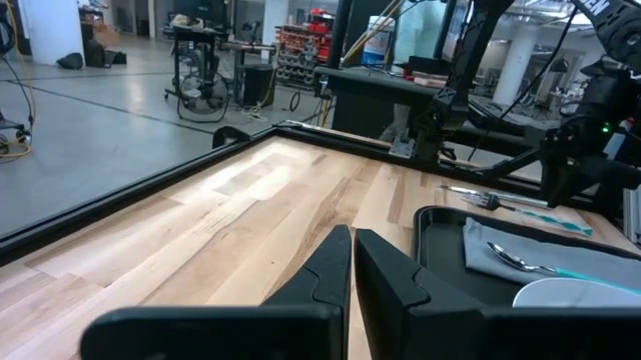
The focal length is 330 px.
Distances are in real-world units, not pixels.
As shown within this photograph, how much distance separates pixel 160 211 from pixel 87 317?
0.18 m

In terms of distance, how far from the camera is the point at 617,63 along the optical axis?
0.44m

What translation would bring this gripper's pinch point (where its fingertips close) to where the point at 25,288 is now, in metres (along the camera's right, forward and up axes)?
(-0.255, 0.155, -0.068)

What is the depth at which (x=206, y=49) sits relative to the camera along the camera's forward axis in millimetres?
3650

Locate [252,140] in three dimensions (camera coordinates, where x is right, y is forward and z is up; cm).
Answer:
(-15.4, 71.2, 9.4)

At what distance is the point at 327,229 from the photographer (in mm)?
443

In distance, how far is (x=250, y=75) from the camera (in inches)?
152.84

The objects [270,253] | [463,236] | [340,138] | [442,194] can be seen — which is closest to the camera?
[270,253]

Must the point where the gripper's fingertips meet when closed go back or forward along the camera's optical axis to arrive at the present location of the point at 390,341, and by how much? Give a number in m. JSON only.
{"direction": "back", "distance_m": 0.041}

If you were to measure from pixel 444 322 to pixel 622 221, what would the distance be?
2.692ft

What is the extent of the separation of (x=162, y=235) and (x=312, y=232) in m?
0.18

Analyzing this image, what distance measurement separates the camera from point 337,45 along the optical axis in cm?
119.4

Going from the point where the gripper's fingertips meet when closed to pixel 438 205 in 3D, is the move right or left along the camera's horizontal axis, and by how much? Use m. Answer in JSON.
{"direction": "right", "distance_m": 0.176}

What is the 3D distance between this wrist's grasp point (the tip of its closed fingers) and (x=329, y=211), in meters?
0.38

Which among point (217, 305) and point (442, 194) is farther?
point (442, 194)

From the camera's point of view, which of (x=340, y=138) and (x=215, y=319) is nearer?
(x=215, y=319)

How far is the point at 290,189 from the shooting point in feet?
1.76

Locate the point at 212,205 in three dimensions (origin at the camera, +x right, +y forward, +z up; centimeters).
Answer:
(-15.5, 45.3, -3.1)

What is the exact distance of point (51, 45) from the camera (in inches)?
168.18

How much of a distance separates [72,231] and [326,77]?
106.7 centimetres

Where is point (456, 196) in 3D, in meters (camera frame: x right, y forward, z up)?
(0.253, 0.615, -0.025)

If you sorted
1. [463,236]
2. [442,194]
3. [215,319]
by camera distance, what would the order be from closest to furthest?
[215,319] < [463,236] < [442,194]

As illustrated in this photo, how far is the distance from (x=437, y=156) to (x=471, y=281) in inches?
16.02

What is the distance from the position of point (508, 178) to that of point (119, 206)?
763mm

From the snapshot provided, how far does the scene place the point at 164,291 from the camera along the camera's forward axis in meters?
0.30

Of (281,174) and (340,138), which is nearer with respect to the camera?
(281,174)

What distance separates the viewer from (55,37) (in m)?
4.25
